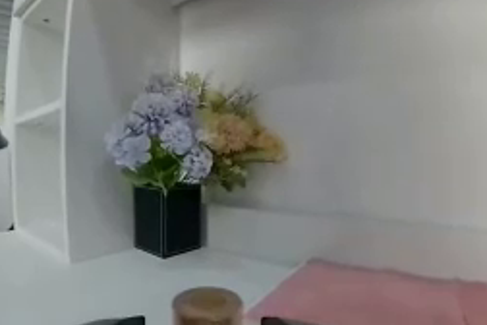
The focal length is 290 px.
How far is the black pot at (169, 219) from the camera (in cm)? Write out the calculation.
Actual size ≈ 11.8 cm
Edge pixels: (135, 223), (204, 220)
Size in pixels = sqrt((204 - 135)^2 + (223 - 220)^2) = 69 px
Distance = focal length * actual size / size in pixels = 290 * 11.8 / 69 = 49.6 cm
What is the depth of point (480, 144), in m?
0.275
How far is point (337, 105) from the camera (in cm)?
38.6
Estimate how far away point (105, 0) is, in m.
0.425
